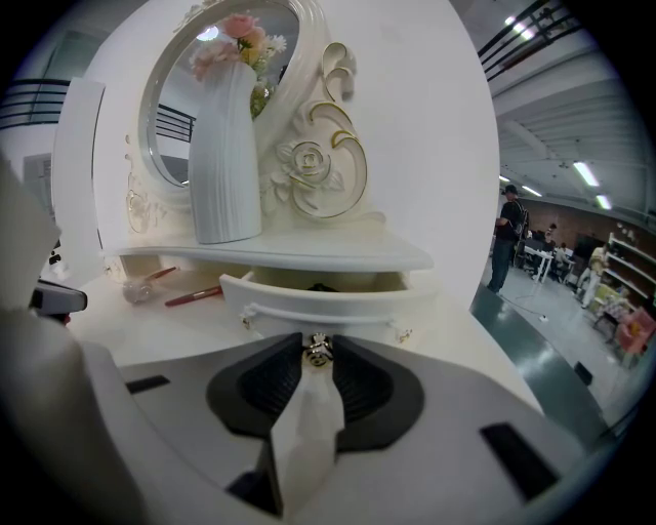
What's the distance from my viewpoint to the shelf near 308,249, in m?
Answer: Looks like 0.138 meters.
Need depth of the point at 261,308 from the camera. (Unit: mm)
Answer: Maybe 112 millimeters.
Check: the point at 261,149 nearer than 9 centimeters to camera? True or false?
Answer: false
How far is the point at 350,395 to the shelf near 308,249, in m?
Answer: Around 0.115 meters, point to point.
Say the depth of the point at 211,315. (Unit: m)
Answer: Roughly 0.175 meters from the viewpoint.
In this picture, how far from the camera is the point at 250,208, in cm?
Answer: About 17.4 centimeters.
